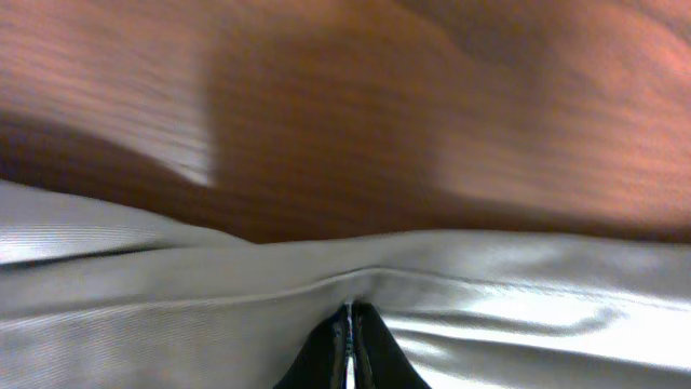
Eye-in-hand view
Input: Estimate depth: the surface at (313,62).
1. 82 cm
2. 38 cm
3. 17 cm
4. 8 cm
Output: 4.
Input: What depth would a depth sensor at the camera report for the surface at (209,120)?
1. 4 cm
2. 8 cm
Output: 2.
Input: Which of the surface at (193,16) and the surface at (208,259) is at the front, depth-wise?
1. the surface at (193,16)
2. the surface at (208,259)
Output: 1.
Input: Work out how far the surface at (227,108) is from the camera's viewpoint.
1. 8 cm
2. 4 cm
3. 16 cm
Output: 1.
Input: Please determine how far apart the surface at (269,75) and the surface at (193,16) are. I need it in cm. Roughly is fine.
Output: 2 cm
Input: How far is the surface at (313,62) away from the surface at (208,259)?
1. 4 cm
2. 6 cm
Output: 2.
